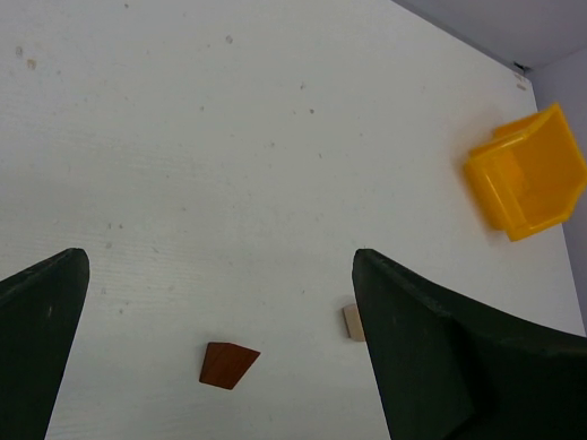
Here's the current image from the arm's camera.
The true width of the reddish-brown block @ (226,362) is 3.3 centimetres.
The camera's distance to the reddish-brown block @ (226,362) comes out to 32.2 centimetres.
